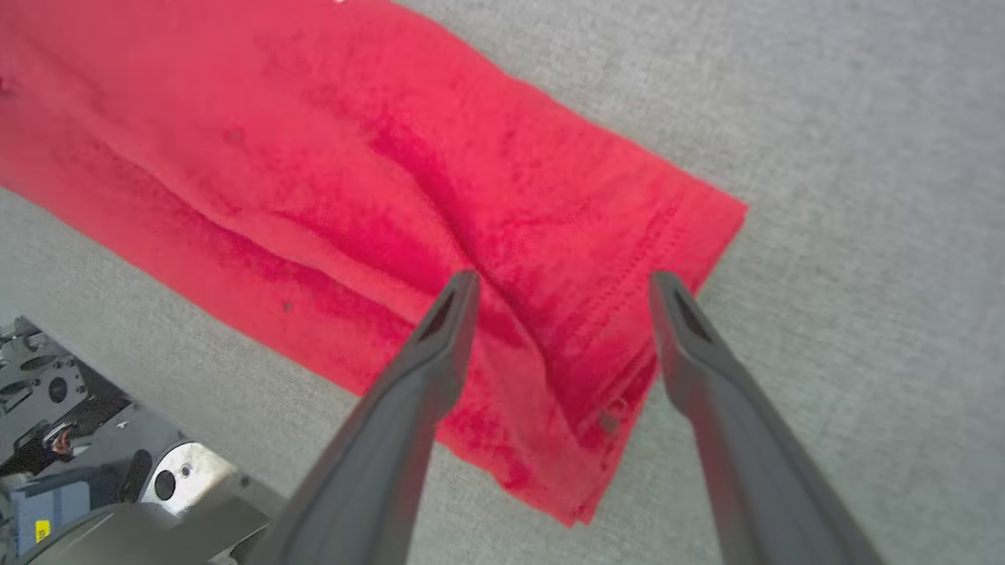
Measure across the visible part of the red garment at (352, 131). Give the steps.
Real span: about 12.9 cm
Edge pixels: (238, 328), (421, 16)
Span in pixels = sqrt((421 - 238)^2 + (328 - 16)^2) = 362 px
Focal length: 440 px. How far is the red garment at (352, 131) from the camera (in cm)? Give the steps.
Distance = focal length * real span / span in pixels = 440 * 12.9 / 362 = 15.7 cm
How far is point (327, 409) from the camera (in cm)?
16.3
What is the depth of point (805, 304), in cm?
13.9
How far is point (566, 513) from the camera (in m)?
0.138
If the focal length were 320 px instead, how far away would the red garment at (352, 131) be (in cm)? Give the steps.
Distance = focal length * real span / span in pixels = 320 * 12.9 / 362 = 11.4 cm
